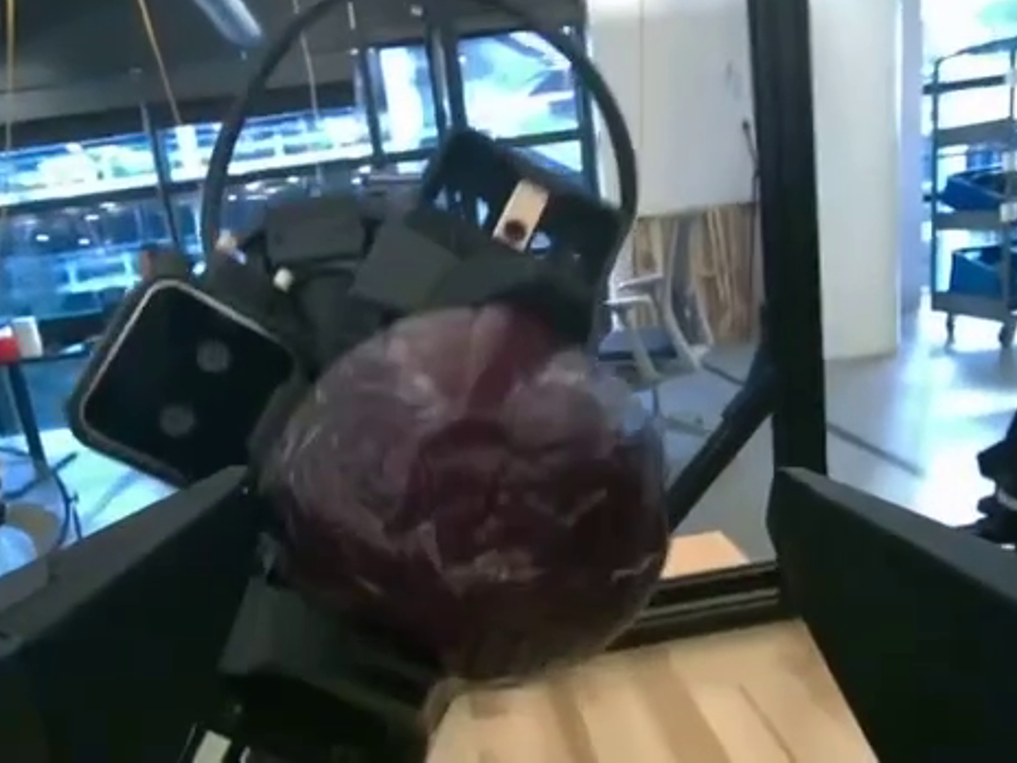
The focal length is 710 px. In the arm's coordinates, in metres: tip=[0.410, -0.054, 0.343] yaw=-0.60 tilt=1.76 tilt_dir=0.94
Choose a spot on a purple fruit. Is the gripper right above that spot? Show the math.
Purple fruit: pixel (470, 496)
Where the gripper would land: (528, 499)
Offset right in the image ≈ -0.009 m
Offset up in the image ≈ -0.007 m
Image right, in the arm's axes = (cos(yaw), sin(yaw)) = (cos(-0.60), sin(-0.60)) = (0.825, -0.565)
Image up, in the arm's axes = (-sin(yaw), cos(yaw)) = (0.565, 0.825)
Move = offset right · image right + offset up · image up = -0.009 · (0.825, -0.565) + (-0.007) · (0.565, 0.825) = (-0.011, -0.001) m
New position = tip + move = (0.410, -0.054) + (-0.011, -0.001) = (0.399, -0.055) m
Length of the move = √((-0.011)² + (-0.001)²) = 0.011 m
Lined up (within 0.02 m)? 0.011 < 0.02, so yes
